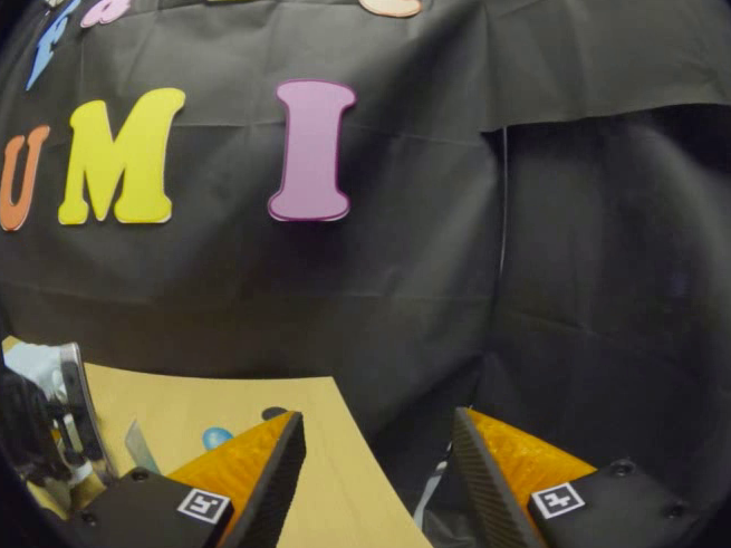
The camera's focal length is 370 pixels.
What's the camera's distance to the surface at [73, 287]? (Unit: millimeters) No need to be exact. Around 646 mm.
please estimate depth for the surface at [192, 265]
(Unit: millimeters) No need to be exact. Around 744 mm.
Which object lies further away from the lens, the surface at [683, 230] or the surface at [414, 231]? The surface at [414, 231].
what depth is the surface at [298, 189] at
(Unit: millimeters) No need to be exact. Around 759 mm.
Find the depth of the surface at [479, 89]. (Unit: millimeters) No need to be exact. Around 883 mm.
